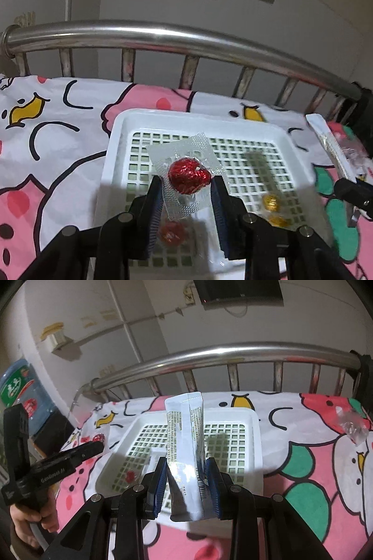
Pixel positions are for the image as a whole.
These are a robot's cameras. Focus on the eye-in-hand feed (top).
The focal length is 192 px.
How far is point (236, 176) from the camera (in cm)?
27.6
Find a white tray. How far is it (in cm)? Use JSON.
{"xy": [115, 163], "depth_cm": 22.2}
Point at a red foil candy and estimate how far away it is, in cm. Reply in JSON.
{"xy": [188, 175], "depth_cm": 12.0}
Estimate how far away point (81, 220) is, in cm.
18.3
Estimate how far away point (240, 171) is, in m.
0.283
